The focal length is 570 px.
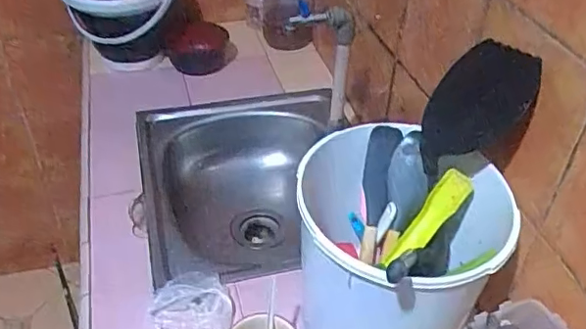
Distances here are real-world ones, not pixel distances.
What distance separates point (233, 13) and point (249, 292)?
105.7cm

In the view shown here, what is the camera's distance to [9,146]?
1.62 m

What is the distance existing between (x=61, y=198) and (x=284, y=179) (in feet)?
2.86

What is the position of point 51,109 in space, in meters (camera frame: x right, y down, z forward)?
(-0.657, -0.151, 1.556)

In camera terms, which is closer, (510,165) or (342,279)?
(510,165)

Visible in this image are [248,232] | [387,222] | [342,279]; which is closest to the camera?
[387,222]

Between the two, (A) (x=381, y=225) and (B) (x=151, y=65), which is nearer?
(A) (x=381, y=225)

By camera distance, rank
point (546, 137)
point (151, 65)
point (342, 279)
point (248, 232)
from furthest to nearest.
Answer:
point (151, 65) > point (248, 232) > point (342, 279) > point (546, 137)

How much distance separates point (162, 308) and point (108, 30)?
665 mm

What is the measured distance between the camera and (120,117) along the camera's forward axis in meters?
1.53

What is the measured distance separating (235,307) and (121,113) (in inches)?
32.57

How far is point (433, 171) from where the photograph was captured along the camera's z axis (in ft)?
2.28

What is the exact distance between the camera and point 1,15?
1.42 meters

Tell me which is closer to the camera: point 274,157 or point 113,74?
point 274,157

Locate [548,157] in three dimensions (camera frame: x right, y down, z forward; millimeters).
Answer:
(278, -8, 623)

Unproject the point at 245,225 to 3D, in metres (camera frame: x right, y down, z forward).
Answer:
(-0.096, 0.124, 1.159)

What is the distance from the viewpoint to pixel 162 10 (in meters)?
1.17

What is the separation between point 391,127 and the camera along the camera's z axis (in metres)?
0.73

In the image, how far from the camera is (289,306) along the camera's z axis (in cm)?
81.9

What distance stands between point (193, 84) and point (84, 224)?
0.54 meters

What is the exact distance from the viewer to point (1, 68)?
1481 mm

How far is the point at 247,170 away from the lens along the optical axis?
1.21m

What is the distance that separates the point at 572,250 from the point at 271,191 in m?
0.70
